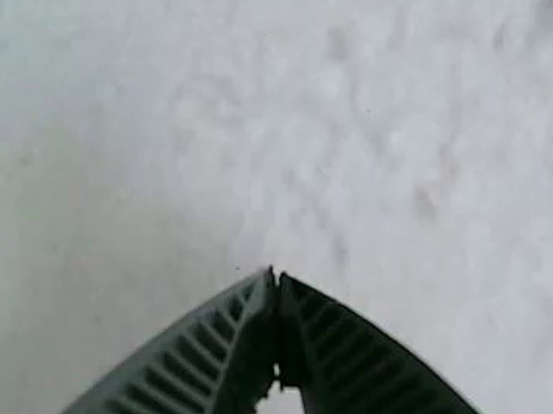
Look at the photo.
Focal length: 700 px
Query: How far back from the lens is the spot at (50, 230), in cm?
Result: 20.0 centimetres
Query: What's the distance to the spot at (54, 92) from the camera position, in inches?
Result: 8.4 inches
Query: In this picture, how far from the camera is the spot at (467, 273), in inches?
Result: 6.8 inches
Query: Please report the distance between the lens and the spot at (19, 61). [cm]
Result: 21.9 centimetres
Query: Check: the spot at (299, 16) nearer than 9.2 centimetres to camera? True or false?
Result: false
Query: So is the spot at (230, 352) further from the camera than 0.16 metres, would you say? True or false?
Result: false
